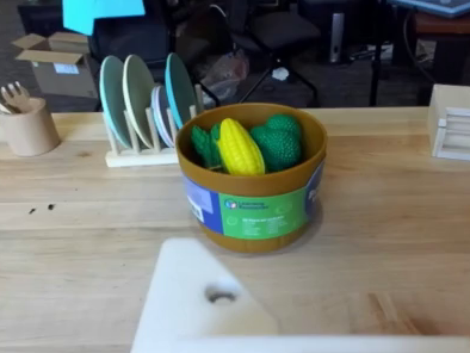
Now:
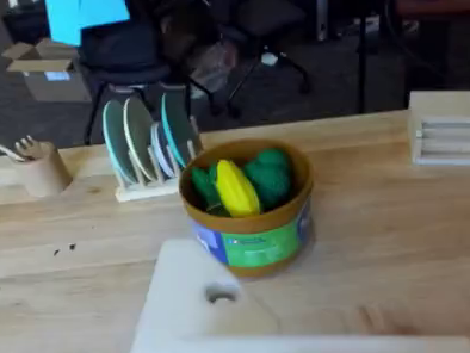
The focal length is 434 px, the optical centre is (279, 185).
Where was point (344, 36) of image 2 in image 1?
[356, 60]
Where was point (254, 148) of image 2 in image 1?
[263, 113]
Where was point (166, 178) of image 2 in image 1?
[163, 146]
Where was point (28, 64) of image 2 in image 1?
[37, 55]
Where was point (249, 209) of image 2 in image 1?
[253, 170]
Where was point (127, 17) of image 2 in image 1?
[142, 12]
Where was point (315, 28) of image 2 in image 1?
[329, 49]
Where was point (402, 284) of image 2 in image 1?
[419, 275]
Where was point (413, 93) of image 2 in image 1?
[437, 86]
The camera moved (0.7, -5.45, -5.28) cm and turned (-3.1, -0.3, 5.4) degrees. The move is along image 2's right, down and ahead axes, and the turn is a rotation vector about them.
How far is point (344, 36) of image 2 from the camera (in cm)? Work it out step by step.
Same point in image 1: (356, 60)
Lens distortion: small
Without the rotation = (356, 60) rotated by (3.1, 0.3, -5.4) degrees = (346, 27)
Parallax in y = 27 - 36 = -9 px, too small to triangulate
Depth ≈ 332.0 cm
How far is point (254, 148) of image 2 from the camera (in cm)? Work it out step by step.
Same point in image 1: (263, 113)
Lens distortion: small
Without the rotation = (263, 113) rotated by (3.1, 0.3, -5.4) degrees = (257, 90)
Parallax in y = 90 - 148 = -58 px
Pixels from centre = 90 - 185 = -95 px
Depth = (focal length × move down - pixels from centre × move ahead) / parallax = (434 × (-5.45) - (-95) × (-5.28)) / (-58) = (-2365.3 - 501.6) / (-58) = -2866.9 / (-58) = 49.4 cm
